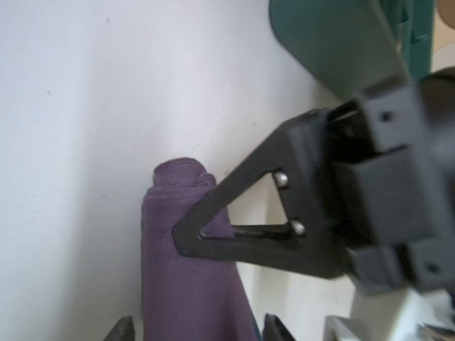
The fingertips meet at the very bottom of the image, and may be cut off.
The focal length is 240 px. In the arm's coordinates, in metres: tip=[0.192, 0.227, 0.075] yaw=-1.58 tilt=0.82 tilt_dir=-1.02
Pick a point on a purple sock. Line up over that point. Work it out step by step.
Purple sock: pixel (181, 282)
Where the gripper would land: (116, 277)
Offset right in the image ≈ 0.019 m
Offset up in the image ≈ 0.003 m
Image right, in the arm's axes = (cos(yaw), sin(yaw)) = (cos(-1.58), sin(-1.58)) = (-0.009, -1.000)
Image up, in the arm's axes = (-sin(yaw), cos(yaw)) = (1.000, -0.009)
Move = offset right · image right + offset up · image up = 0.019 · (-0.009, -1.000) + 0.003 · (1.000, -0.009) = (0.003, -0.019) m
New position = tip + move = (0.192, 0.227) + (0.003, -0.019) = (0.195, 0.208) m
Distance to move = √(0.003² + (-0.019)²) = 0.019 m
Lined up before moving (within 0.02 m)? 0.019 < 0.02, so yes
